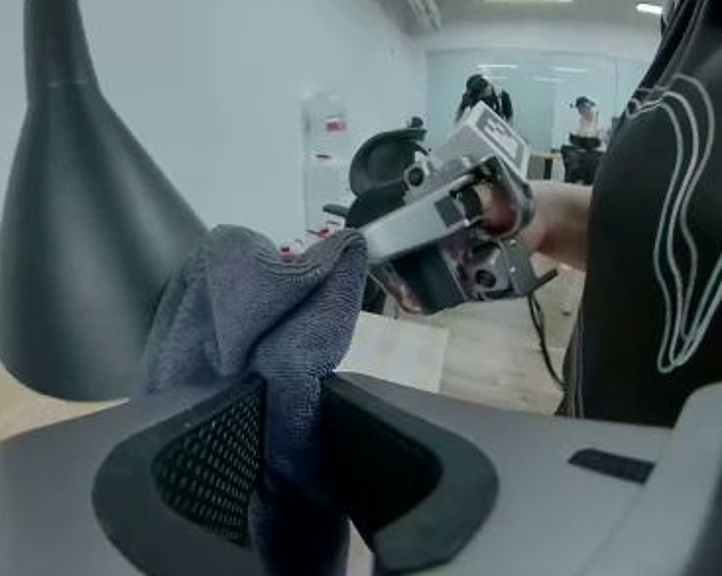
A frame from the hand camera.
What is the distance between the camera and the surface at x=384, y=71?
9.8ft
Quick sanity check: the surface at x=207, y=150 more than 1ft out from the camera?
yep
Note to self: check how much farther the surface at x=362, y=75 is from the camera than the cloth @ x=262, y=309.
7.7ft
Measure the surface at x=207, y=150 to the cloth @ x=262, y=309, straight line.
4.3ft
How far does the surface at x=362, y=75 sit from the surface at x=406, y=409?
10.3ft
